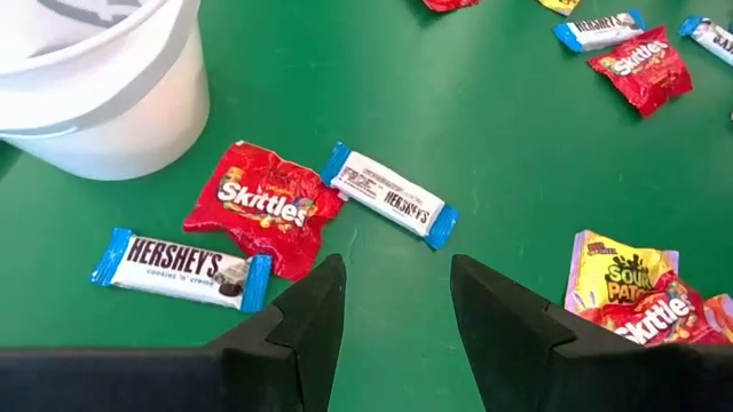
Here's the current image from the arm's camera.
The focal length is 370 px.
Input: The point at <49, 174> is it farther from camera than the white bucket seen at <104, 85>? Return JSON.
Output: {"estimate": true}
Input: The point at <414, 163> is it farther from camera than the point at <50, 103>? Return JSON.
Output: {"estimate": true}
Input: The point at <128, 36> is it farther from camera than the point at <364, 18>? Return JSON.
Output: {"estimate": false}
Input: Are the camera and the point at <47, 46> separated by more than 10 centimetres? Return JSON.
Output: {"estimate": true}
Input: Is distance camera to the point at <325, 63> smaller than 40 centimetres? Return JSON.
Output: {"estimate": true}
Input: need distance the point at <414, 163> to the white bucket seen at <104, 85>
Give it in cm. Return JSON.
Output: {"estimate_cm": 18.3}
